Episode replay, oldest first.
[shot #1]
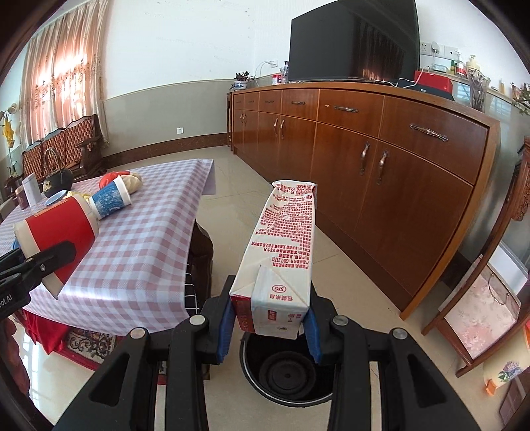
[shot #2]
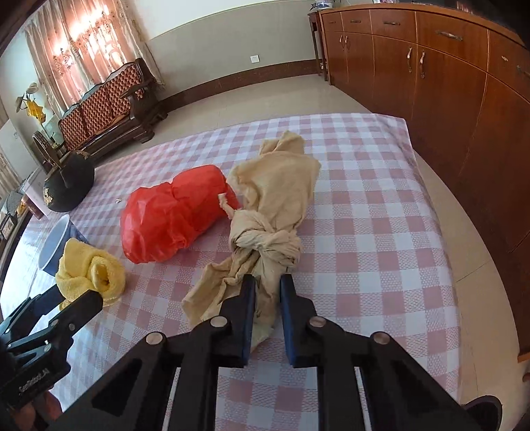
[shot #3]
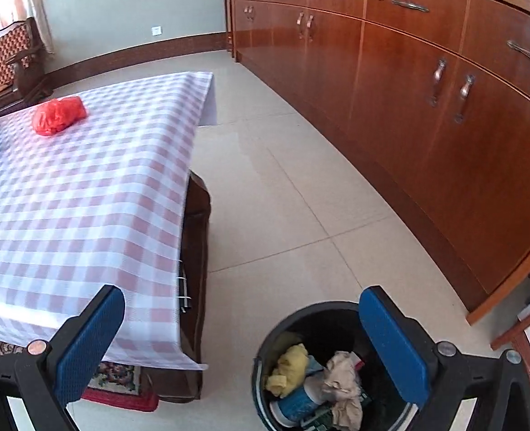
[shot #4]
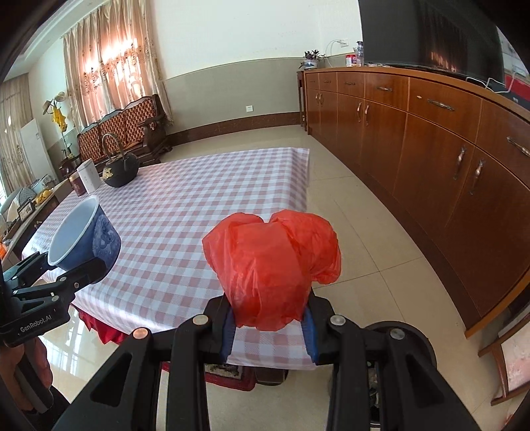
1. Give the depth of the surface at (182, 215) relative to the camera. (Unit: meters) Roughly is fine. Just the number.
0.36
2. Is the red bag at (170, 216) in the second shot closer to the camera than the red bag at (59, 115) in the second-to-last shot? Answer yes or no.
yes
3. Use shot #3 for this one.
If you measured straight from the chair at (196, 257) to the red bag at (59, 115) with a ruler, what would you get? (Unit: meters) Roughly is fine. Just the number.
0.43
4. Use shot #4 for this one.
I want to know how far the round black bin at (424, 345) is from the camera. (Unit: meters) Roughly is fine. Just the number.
0.29
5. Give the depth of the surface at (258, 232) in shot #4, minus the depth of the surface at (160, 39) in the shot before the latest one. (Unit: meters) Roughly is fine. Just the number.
-2.03
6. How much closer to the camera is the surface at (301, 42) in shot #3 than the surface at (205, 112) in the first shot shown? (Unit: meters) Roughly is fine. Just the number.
1.22
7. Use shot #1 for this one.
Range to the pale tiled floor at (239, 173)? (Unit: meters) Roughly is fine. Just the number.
1.79
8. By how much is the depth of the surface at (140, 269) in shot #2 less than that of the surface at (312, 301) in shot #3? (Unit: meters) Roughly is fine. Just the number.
0.51
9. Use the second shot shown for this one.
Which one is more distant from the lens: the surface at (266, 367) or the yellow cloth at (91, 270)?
yellow cloth at (91, 270)
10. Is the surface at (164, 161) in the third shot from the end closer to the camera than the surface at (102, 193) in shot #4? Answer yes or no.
yes
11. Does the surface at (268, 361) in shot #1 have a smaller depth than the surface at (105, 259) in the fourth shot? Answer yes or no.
no
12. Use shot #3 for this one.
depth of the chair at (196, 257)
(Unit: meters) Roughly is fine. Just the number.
0.64
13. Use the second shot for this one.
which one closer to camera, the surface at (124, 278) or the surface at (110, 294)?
surface at (110, 294)
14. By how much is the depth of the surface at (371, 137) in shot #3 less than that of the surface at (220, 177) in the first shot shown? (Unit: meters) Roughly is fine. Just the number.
0.80
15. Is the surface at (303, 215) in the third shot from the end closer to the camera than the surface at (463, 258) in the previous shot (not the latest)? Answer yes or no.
yes
